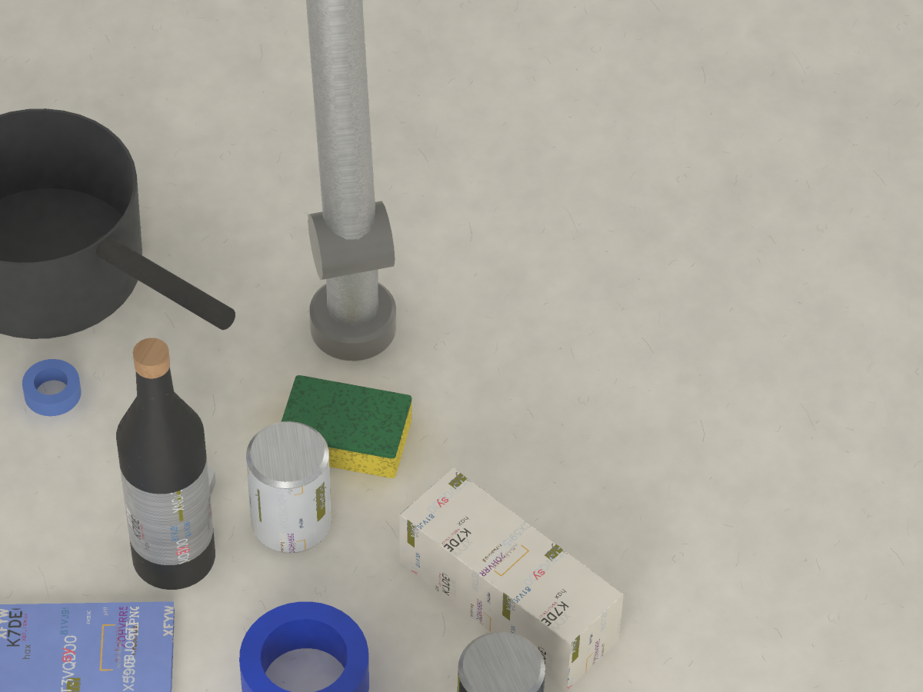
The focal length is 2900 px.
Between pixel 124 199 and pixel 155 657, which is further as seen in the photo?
pixel 124 199

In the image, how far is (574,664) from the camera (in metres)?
2.545

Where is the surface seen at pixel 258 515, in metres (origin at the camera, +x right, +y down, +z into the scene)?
(-0.183, 0.153, 2.623)

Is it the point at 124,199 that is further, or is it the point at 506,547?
the point at 124,199

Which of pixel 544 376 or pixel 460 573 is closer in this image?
pixel 460 573

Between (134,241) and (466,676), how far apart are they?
61.2cm

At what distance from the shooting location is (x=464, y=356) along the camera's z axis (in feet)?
9.182

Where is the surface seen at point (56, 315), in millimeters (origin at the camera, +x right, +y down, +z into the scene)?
(-388, -29, 2779)

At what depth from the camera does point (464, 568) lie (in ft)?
8.407

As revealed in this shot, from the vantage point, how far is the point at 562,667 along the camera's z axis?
2545 mm

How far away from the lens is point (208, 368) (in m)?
2.785

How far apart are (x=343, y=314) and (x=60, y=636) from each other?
420 millimetres

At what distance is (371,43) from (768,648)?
2.739ft

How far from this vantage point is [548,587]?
254.3cm

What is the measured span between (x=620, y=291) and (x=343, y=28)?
47.6 centimetres

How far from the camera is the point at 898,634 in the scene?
2.609 meters

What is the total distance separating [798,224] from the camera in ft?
9.542
